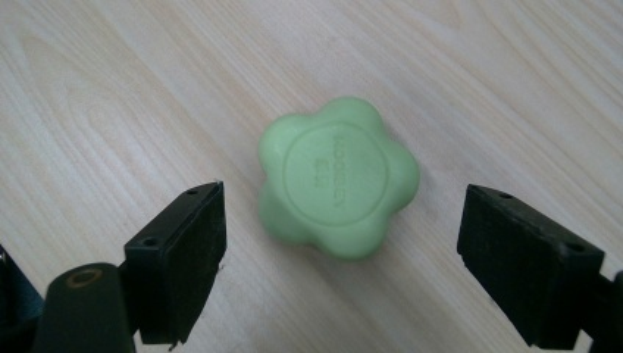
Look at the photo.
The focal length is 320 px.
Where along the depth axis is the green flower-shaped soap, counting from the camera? 11.9cm
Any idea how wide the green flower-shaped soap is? 5.8cm
